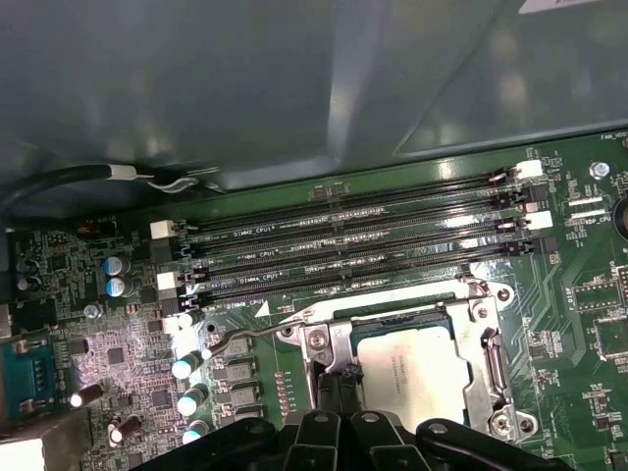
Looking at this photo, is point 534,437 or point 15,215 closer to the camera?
point 15,215

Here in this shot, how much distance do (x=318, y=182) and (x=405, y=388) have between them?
94 mm

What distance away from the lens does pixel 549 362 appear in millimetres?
167

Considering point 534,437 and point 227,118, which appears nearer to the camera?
point 227,118

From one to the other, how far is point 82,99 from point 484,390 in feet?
0.558

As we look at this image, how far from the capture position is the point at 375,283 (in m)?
0.169

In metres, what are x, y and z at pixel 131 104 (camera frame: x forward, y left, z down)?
(0.087, 0.041, -0.031)

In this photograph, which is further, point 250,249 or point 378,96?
point 250,249

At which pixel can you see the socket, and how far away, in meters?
(493,366), 0.161 meters

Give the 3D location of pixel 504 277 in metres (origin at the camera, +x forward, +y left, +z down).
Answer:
(0.169, -0.084, 0.016)

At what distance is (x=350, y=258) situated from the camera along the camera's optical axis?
0.169 meters

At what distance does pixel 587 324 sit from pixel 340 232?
115 millimetres

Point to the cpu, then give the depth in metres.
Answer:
(417,368), 0.159 metres

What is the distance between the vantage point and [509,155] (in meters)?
0.170

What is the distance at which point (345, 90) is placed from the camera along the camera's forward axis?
9.5cm

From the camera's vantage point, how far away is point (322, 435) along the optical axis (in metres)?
0.101

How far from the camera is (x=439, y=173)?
170mm

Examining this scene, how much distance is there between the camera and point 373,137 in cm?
13.4

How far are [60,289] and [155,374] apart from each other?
0.187 feet
